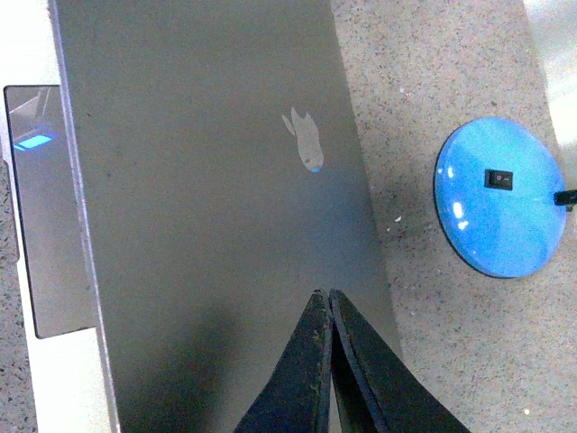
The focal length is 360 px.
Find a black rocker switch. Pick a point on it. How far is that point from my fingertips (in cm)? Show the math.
Where the fingertips would meet: at (317, 301), depth: about 10.0 cm
Black rocker switch: at (499, 179), depth: about 27.1 cm
Ahead = object depth - fingertip depth = 27.1 - 10.0 = 17.1 cm
Right of the fingertips: about 15.2 cm
Down from the fingertips: about -5.4 cm
Total distance = sqrt(ahead^2 + right^2 + down^2) = sqrt(17.1^2 + 15.2^2 + (-5.4)^2) = 23.5 cm
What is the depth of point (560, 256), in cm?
33.3
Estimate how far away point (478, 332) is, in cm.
28.6
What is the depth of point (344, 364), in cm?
8.0
